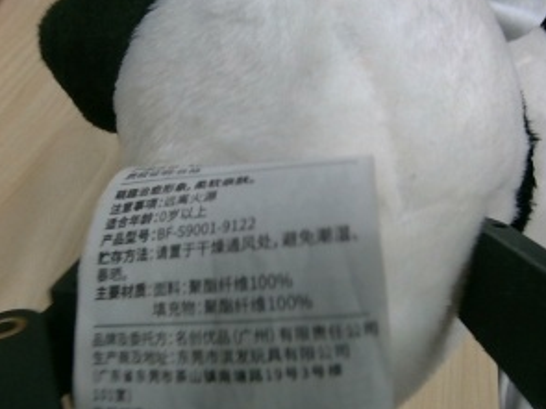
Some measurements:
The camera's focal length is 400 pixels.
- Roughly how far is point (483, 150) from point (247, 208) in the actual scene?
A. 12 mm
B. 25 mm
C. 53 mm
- C. 53 mm
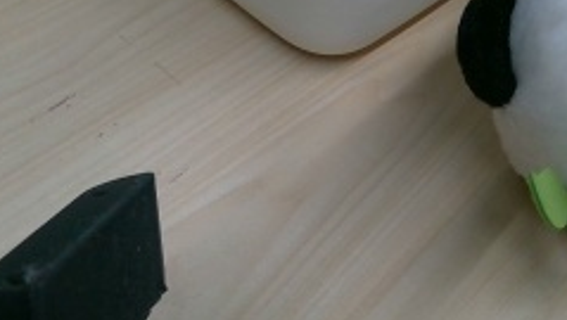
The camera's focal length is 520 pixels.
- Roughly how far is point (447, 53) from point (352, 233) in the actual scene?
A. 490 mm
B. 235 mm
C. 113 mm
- C. 113 mm
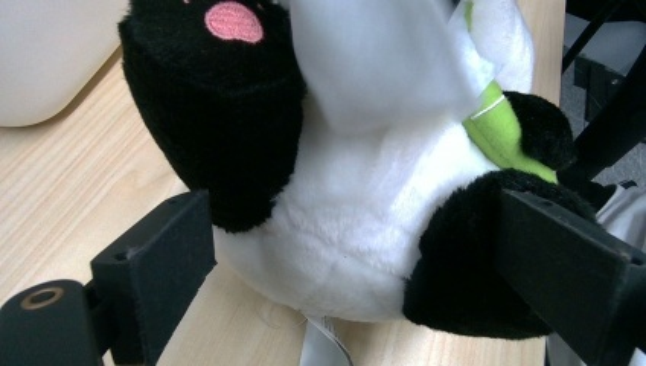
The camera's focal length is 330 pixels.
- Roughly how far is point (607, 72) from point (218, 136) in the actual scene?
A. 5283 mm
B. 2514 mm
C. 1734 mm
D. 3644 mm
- C. 1734 mm
